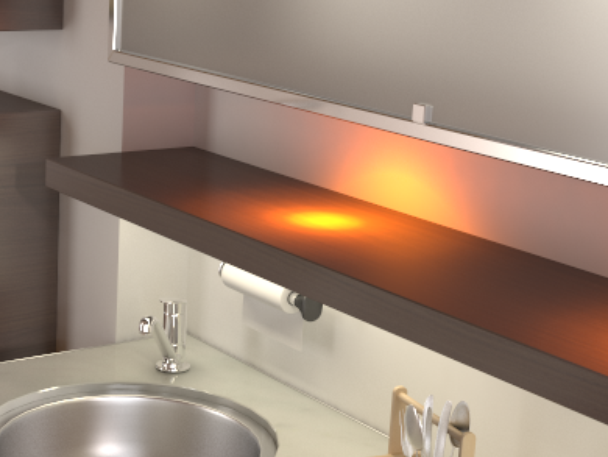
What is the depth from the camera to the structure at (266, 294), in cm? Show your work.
Edges: (220, 272), (320, 315)
Actual size across the view ≈ 17.8 cm
Size in the image = sqrt((320 - 220)^2 + (315 - 272)^2) = 109 px
Focal length ≈ 1380 px
Distance = focal length * actual size / size in the image = 1380 * 17.8 / 109 = 225.4 cm
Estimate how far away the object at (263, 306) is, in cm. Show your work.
Edges: (221, 263), (302, 350)
Actual size across the view ≈ 19.3 cm
Size in the image = sqrt((302 - 221)^2 + (350 - 263)^2) = 119 px
Distance = focal length * actual size / size in the image = 1380 * 19.3 / 119 = 223.8 cm
